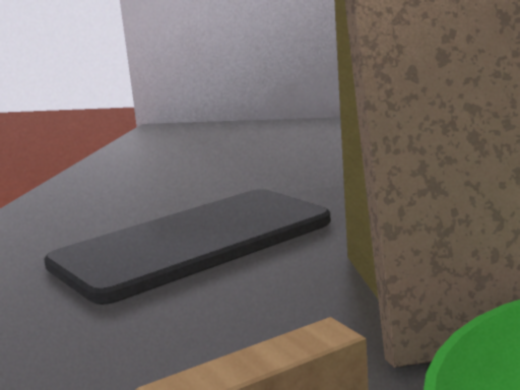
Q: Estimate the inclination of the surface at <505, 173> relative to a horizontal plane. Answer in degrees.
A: 76°
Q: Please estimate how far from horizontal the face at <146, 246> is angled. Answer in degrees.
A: 0°
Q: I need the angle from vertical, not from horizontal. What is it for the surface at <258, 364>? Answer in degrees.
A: 90°
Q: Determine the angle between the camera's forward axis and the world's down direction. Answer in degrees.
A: 73°
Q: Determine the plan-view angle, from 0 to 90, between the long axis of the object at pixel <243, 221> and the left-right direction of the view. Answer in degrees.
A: 37°
